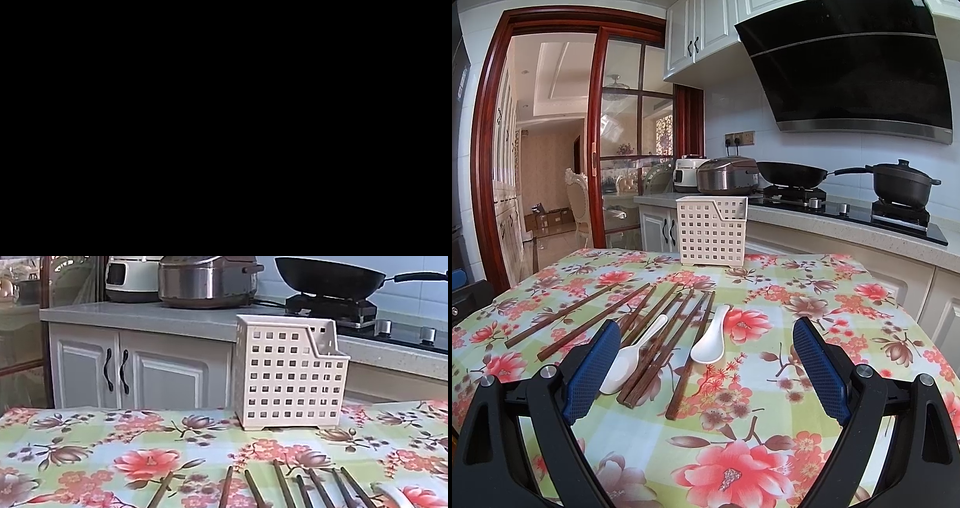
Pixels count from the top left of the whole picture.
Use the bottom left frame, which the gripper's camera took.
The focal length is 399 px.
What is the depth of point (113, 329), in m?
1.093
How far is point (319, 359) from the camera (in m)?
0.514
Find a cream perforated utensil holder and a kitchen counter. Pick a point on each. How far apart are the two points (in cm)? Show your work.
Cream perforated utensil holder: at (289, 374), depth ≈ 51.9 cm
Kitchen counter: at (430, 367), depth ≈ 67.4 cm
Offset across the image ≈ 29.1 cm
Depth offset = 67.4 - 51.9 = 15.5 cm
Straight-line distance = √(offset across the image² + depth offset²) = √(29.1² + 15.5²) = 33.0 cm
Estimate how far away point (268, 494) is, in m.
0.387
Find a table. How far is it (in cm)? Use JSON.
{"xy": [35, 457], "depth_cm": 42.5}
